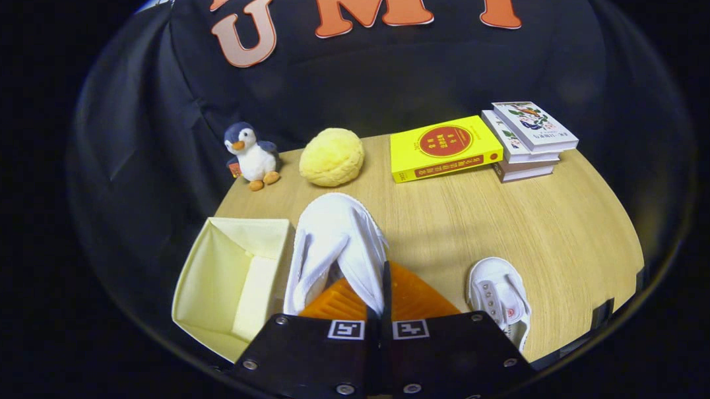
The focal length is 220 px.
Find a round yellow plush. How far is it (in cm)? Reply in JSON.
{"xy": [332, 156], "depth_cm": 45.9}
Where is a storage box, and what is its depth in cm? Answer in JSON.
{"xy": [229, 285], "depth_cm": 27.8}
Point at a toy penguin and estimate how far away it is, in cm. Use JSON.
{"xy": [251, 155], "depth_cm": 51.9}
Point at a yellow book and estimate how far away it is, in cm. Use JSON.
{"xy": [444, 146], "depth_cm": 46.7}
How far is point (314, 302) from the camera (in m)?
0.09
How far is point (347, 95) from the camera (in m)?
0.65
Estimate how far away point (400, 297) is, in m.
0.09
